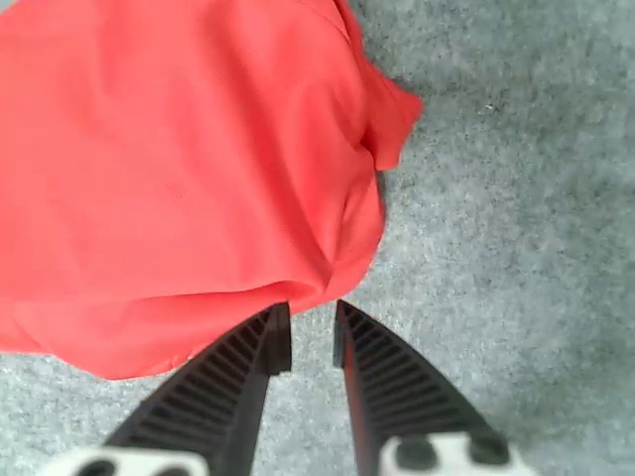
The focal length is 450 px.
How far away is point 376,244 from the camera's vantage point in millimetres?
217

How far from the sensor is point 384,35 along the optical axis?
0.675ft

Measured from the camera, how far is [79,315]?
0.603 feet

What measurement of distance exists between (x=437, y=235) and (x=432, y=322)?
0.048 metres

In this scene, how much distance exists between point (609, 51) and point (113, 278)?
0.774 feet

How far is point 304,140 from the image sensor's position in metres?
0.169

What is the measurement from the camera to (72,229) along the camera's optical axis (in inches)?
6.68

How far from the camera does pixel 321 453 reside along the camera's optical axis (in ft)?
0.865

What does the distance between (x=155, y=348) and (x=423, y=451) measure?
0.488 feet

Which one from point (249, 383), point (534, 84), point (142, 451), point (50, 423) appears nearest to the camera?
point (142, 451)

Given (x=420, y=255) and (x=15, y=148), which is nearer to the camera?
(x=15, y=148)

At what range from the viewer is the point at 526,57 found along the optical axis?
0.205 meters

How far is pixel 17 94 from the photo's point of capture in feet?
0.523

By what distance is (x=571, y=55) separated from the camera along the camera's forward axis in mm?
204

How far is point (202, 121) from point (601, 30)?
0.595ft

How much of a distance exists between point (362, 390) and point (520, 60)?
0.180m

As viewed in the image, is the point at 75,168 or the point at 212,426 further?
the point at 75,168

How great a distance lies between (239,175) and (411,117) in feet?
0.290

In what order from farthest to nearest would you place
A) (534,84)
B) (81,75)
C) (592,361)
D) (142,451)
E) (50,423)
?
(50,423), (592,361), (534,84), (81,75), (142,451)

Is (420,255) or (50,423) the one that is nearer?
(420,255)

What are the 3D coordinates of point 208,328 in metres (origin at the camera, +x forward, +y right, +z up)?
(0.189, -0.045, -0.038)

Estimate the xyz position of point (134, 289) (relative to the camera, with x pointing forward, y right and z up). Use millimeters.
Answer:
(177, -71, -20)

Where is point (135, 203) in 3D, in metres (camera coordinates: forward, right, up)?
(0.168, -0.067, 0.013)
